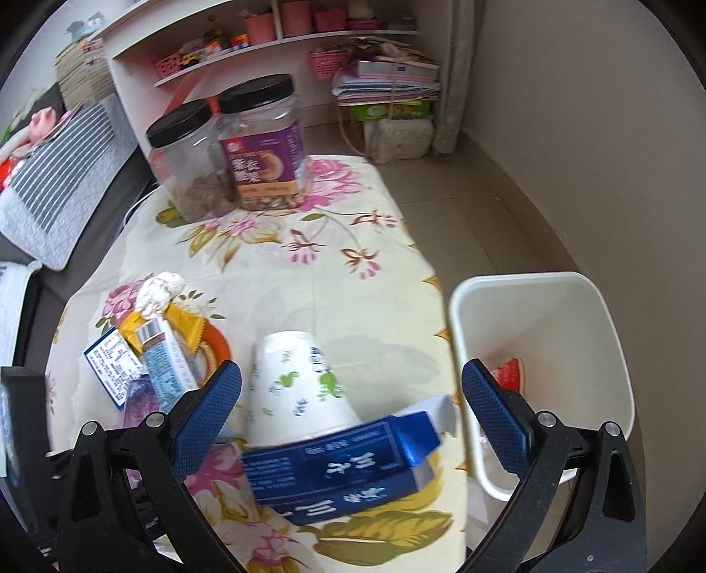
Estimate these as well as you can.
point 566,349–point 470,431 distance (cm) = 24
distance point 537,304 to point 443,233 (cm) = 39
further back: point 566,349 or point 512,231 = point 512,231
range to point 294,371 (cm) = 18
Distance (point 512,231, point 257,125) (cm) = 69
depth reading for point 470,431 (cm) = 19
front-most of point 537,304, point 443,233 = point 537,304
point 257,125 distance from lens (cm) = 24
